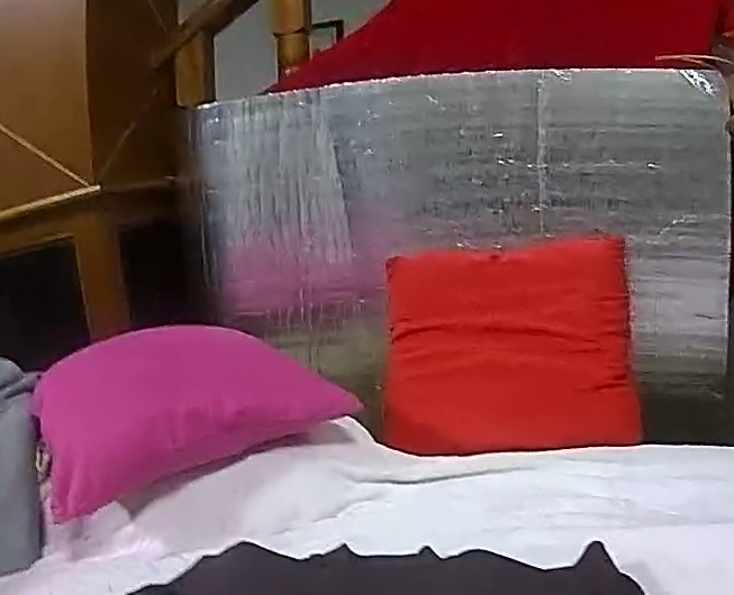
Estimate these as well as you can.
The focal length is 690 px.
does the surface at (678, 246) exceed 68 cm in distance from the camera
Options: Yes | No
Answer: Yes
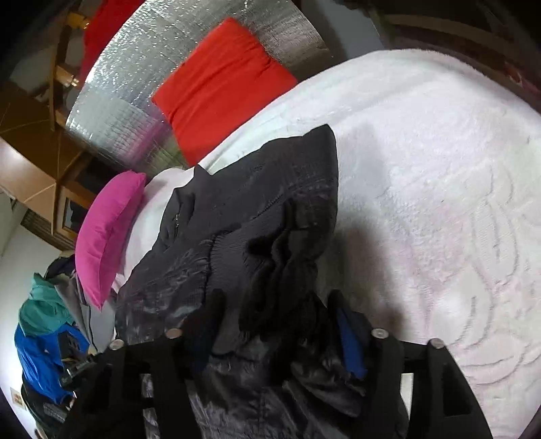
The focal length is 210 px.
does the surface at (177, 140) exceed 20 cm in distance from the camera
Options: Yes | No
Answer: Yes
